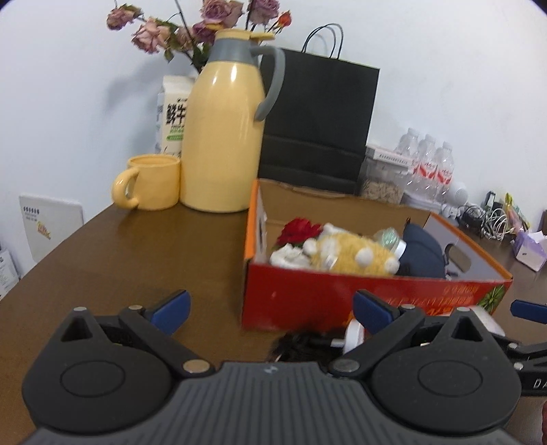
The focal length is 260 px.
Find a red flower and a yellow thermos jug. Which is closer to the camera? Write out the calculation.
Red flower: at (299, 231), depth ≈ 31.5 cm
Yellow thermos jug: at (226, 137), depth ≈ 36.6 cm
Comparison: 31.5 < 36.6
Closer: red flower
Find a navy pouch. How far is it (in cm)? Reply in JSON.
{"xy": [422, 255], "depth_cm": 25.0}
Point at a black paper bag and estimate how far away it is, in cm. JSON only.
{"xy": [318, 123], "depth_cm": 49.2}
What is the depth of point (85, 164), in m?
0.63
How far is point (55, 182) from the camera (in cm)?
64.5
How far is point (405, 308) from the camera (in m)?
0.09
